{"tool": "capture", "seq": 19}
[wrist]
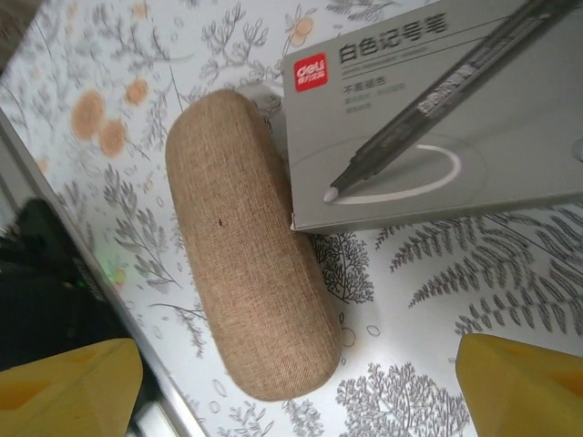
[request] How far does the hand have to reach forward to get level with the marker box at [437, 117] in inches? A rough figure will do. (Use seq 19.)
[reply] 3 inches
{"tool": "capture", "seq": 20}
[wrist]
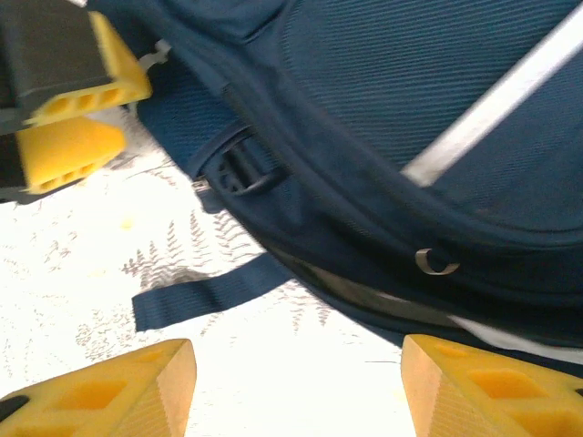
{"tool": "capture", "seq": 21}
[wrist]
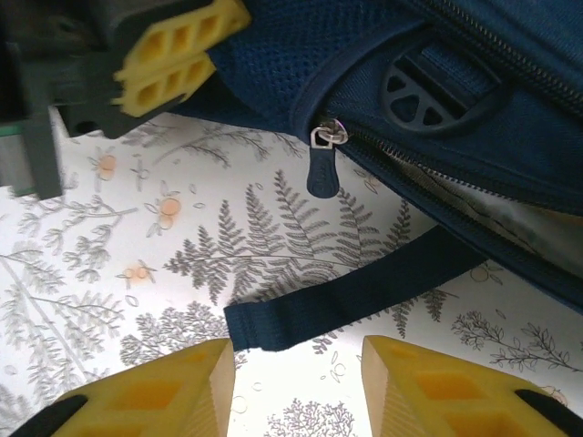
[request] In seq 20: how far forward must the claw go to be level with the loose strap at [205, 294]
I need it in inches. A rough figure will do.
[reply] 5 inches
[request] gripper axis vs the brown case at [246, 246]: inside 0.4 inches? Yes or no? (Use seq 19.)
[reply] no
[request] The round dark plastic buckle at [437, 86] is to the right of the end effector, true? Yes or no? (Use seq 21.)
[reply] yes
